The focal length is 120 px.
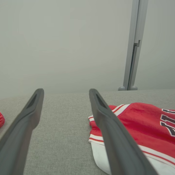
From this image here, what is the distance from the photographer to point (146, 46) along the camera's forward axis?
66.0 cm

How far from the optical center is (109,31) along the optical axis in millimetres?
611

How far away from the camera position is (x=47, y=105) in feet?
1.189

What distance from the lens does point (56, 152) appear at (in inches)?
8.54

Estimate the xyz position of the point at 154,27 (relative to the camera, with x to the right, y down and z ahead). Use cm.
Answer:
(32.9, -29.4, 62.0)

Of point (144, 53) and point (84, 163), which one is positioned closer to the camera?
point (84, 163)

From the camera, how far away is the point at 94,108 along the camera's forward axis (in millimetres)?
89

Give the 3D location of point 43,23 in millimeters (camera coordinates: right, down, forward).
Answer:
(-220, -326, 564)

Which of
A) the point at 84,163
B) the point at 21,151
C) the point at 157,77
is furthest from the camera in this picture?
the point at 157,77

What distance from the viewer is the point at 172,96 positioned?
40.5 centimetres

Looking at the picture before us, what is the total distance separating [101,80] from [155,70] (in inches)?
12.02

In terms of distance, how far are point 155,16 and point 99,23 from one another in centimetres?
26.8

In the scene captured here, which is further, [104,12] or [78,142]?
[104,12]

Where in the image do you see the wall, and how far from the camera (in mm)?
(60,48), 626 mm

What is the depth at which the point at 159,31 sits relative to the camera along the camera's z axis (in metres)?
0.630

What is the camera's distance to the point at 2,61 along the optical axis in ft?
2.061

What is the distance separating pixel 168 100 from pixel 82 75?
0.431 m

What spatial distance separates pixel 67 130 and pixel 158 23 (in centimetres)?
66.1
